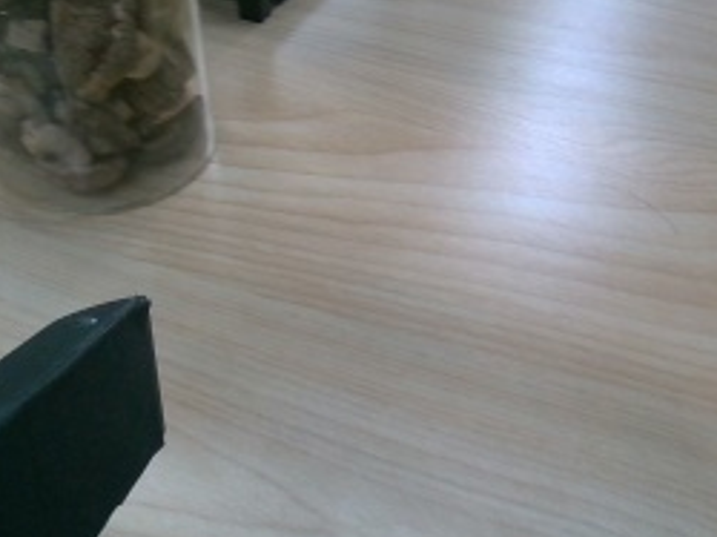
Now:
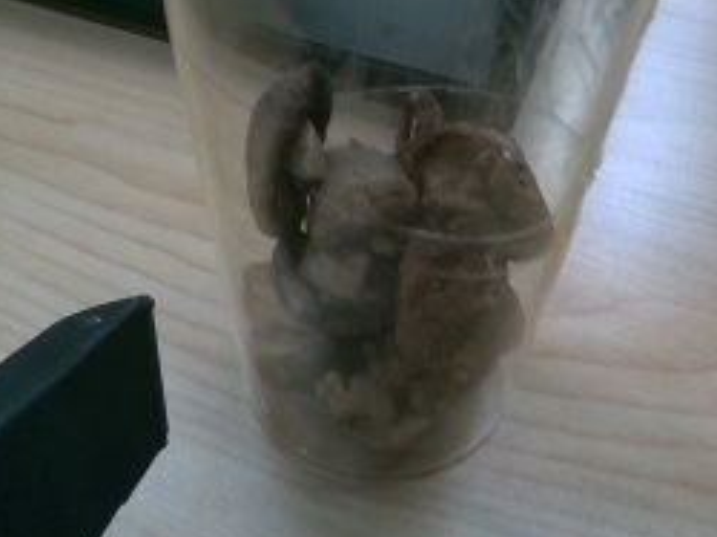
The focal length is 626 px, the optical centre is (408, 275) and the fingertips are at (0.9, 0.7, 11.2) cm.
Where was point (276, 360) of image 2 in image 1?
out of view
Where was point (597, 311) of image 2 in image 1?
[300, 118]
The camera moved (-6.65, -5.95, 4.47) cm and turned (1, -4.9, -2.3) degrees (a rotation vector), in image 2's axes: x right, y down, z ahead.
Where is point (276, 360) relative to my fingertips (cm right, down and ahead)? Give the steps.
In image 1: out of view, so can't triangulate
Estimated depth ≈ 12.0 cm
Right of the camera = (x − centre x) × depth ÷ focal length = (276 − 408) × 12.0 ÷ 626 = -2.5 cm
Down from the camera = (y − centre y) × depth ÷ focal length = (360 − 275) × 12.0 ÷ 626 = 1.6 cm
From the fingertips = (right, down, depth) − fingertips = (-2.5, 1.6, 12.0) − (0.9, 0.7, 11.2) = (-3.4, 0.9, 0.8) cm
Would the fingertips close on that exact spot? maybe
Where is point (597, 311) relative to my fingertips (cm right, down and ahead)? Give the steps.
In image 1: (300, 118)
Lens distortion: small
Corrected for the turn = (300, 118) rotated by (-1, 4.9, 2.3) degrees = (361, 128)
Disparity in x = 361 − 597 = -236 px
Pixels from centre = 361 − 408 = -47 px
Depth = (focal length × move right − pixels from centre × move ahead) ÷ disparity = (626 × (-6.65) − (-47) × 4.47) ÷ (-236) = (-4162.9 − (-210.09)) ÷ (-236) = -3952.81 ÷ (-236) = 16.7 cm
Right of the camera = (x − centre x) × depth ÷ focal length = (597 − 408) × 16.7 ÷ 626 = 5.0 cm
Down from the camera = (y − centre y) × depth ÷ focal length = (311 − 275) × 16.7 ÷ 626 = 1.0 cm
From the fingertips = (right, down, depth) − fingertips = (5.0, 1.0, 16.7) − (0.9, 0.7, 11.2) = (4.1, 0.3, 5.5) cm
Would the fingertips close on that exact spot? no
